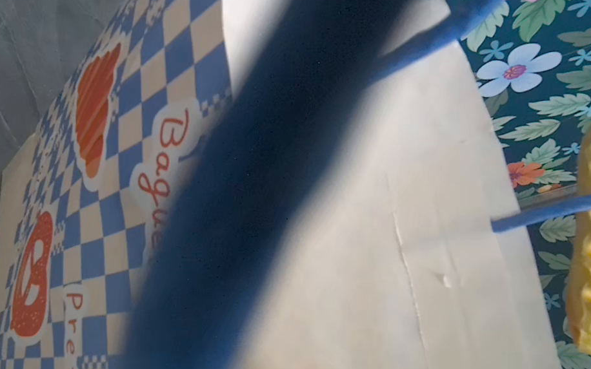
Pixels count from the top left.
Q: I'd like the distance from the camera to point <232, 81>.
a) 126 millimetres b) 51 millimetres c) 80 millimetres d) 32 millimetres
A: c) 80 millimetres
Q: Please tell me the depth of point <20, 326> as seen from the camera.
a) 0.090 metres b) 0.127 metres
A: b) 0.127 metres
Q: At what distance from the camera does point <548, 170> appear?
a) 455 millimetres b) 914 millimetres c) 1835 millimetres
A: b) 914 millimetres
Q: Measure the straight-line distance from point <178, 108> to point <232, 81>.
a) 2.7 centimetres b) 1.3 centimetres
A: b) 1.3 centimetres
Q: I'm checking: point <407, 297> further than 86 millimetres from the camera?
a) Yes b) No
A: a) Yes
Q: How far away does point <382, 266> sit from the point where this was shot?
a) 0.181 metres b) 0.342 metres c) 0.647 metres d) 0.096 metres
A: a) 0.181 metres
